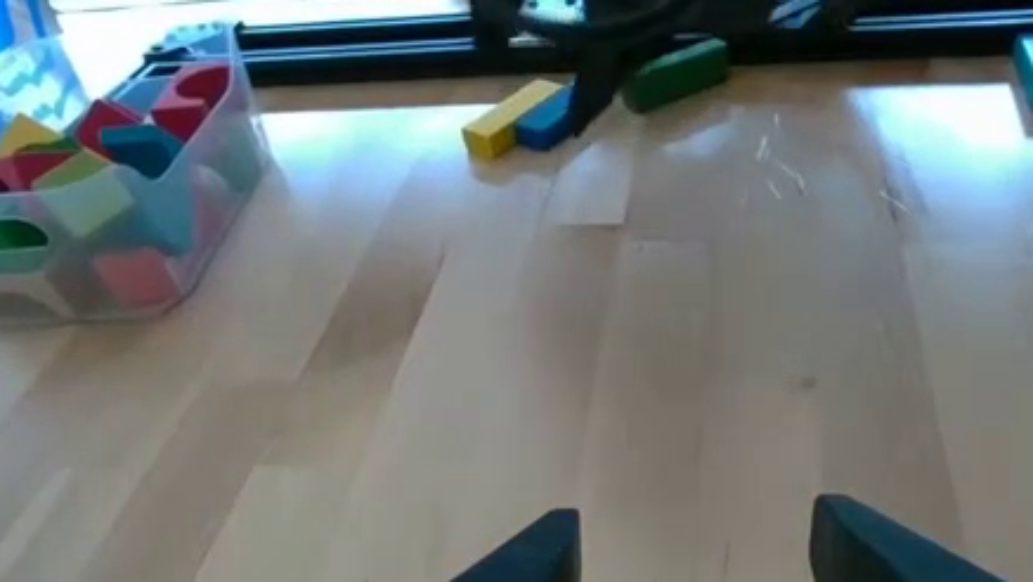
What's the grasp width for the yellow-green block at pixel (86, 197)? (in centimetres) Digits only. 3.2
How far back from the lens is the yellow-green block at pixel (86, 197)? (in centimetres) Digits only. 35.3
